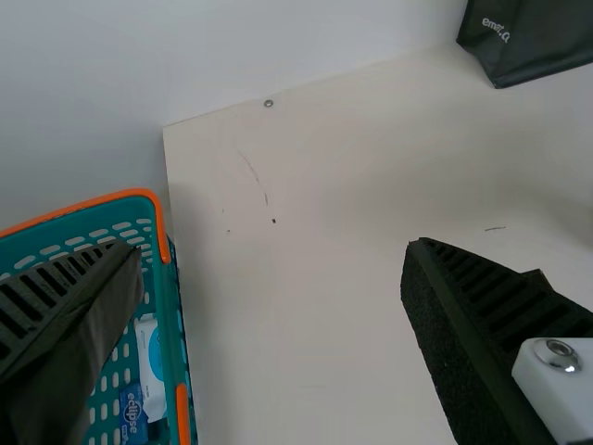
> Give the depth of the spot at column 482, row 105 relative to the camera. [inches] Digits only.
19.6
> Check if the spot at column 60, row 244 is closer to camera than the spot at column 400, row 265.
nope
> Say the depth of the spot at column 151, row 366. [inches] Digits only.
18.5
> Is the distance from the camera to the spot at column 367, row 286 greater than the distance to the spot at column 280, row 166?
nope
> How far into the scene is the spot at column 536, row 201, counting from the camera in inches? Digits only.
16.4
